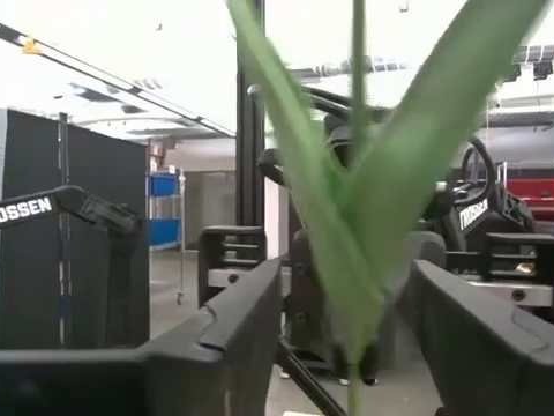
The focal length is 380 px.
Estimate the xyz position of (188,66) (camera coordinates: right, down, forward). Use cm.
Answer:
(-89.9, -146.2, 395.4)

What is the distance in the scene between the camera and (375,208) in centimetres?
7.9

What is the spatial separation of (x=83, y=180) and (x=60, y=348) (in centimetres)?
98.6

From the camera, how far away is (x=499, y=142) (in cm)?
414.2

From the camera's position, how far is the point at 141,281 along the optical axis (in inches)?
113.62

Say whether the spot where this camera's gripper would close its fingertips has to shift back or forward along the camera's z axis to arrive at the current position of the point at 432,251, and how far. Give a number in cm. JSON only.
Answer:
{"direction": "forward", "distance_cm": 5.3}

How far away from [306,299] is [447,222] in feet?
0.534

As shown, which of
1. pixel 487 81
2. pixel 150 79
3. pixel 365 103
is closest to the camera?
pixel 487 81

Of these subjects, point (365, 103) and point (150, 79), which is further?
point (150, 79)

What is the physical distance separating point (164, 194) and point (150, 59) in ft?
4.549

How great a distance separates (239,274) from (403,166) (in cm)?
14.9

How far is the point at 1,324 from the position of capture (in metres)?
1.979

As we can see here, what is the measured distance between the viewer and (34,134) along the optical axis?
2024mm

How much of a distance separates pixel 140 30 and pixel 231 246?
393.5 cm

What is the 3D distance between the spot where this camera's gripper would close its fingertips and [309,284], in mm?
71

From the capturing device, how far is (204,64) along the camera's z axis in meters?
3.917

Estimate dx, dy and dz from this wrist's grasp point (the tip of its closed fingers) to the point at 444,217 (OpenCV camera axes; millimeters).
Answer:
(111, -11, 174)

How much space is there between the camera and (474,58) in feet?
0.190

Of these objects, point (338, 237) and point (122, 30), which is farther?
point (122, 30)

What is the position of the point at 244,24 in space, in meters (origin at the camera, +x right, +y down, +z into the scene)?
(-0.006, -0.036, 0.074)

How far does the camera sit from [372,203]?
79 mm

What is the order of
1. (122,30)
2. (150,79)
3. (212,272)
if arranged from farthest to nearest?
(150,79)
(122,30)
(212,272)

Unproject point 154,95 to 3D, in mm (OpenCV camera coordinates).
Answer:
(-1337, -1238, 4244)

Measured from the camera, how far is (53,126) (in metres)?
2.138

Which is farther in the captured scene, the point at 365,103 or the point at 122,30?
the point at 122,30

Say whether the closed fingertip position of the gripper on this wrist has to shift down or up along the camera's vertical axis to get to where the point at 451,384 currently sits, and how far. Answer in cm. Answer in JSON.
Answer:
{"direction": "down", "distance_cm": 1.9}

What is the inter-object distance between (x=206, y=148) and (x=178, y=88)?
73.3 centimetres
